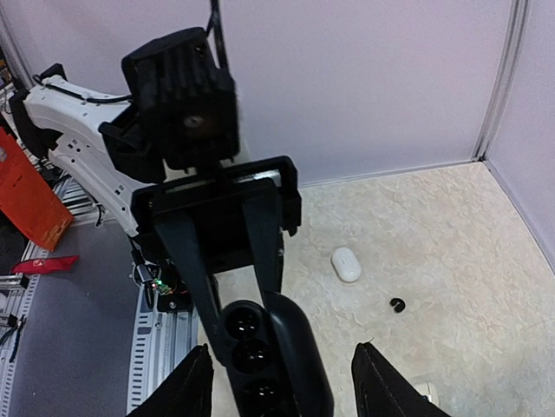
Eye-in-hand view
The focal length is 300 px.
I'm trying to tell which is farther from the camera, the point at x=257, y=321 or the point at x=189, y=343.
the point at x=189, y=343

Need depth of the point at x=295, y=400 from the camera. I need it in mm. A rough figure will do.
95 millimetres

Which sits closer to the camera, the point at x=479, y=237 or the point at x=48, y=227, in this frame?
the point at x=479, y=237

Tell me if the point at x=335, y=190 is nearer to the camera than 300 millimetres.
no

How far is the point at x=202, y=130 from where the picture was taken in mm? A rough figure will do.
118 millimetres

